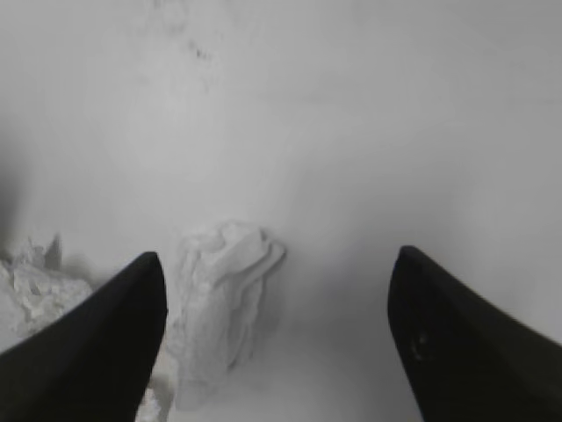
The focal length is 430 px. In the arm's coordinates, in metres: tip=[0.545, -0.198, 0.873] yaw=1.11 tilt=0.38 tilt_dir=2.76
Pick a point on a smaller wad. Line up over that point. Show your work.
Smaller wad: pixel (220, 308)
Where the gripper would land: (280, 244)
Gap right in the image ≈ -0.026 m
Gap up in the image ≈ -0.025 m
Image right, in the arm's axes = (cos(yaw), sin(yaw)) = (cos(1.11), sin(1.11)) = (0.445, 0.896)
Image up, in the arm's axes = (-sin(yaw), cos(yaw)) = (-0.896, 0.445)
Move = gap right × image right + gap up × image up = -0.026 × (0.445, 0.896) + (-0.025) × (-0.896, 0.445) = (0.011, -0.034) m
Target = tip + move = (0.545, -0.198) + (0.011, -0.034) = (0.556, -0.232) m
Distance to move = √(0.011² + (-0.034)²) = 0.036 m
Lined up to begin with (within 0.02 m)? 0.036 ≥ 0.02, so no
